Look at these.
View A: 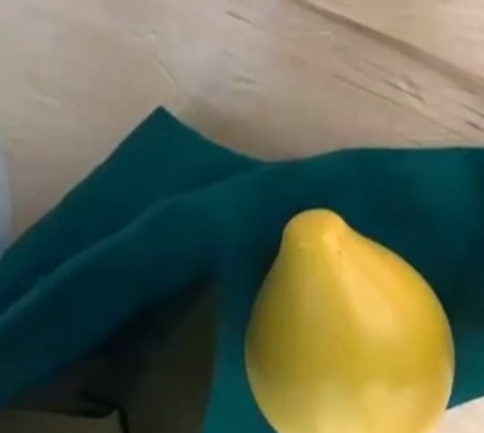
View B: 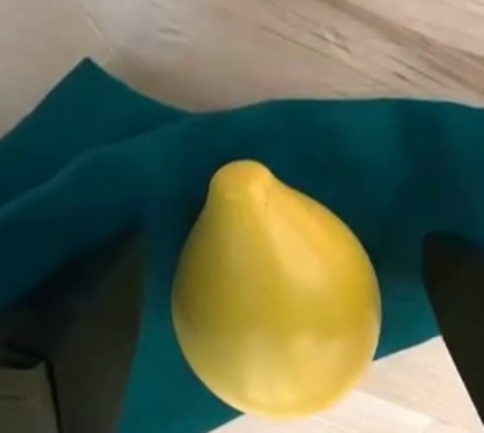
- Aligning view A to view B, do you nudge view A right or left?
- Left
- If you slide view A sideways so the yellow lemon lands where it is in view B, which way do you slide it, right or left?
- Left
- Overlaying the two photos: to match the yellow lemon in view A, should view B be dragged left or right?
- Right
